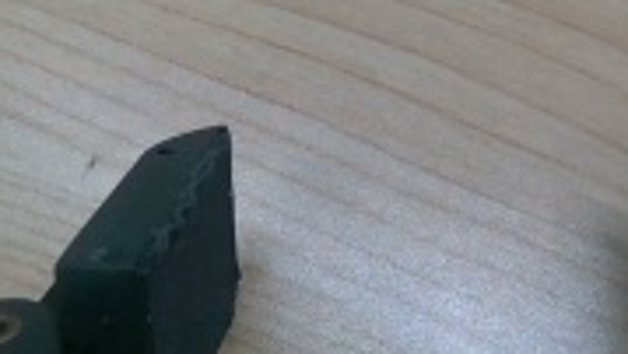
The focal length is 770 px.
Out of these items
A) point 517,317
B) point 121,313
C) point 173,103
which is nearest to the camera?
point 121,313

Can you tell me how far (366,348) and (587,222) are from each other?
0.038 meters

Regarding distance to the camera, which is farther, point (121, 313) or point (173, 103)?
point (173, 103)

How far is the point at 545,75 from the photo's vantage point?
0.124 metres

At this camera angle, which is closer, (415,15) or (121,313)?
(121,313)

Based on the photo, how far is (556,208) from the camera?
11.3 cm

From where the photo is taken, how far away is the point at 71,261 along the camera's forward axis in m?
0.068

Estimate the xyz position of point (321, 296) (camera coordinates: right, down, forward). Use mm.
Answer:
(1, 17, 111)

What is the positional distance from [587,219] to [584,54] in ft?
0.100

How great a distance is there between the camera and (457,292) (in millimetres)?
109

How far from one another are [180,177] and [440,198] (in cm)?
4.7

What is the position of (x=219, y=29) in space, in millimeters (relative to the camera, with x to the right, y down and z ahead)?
(-16, -26, 135)

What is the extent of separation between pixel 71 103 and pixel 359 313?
60 millimetres

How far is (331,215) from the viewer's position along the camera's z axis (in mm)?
117

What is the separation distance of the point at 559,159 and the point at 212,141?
5.7cm

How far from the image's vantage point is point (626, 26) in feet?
0.417

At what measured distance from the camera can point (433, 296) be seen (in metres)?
0.109

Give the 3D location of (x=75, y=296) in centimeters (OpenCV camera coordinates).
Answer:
(-2.0, 1.0, 6.8)

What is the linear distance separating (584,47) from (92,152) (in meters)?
0.083

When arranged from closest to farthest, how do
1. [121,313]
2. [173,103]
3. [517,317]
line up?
[121,313]
[517,317]
[173,103]

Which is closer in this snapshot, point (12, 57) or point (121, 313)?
point (121, 313)

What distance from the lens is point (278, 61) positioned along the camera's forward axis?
13.0 centimetres

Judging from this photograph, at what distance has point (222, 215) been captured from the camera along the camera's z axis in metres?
0.090
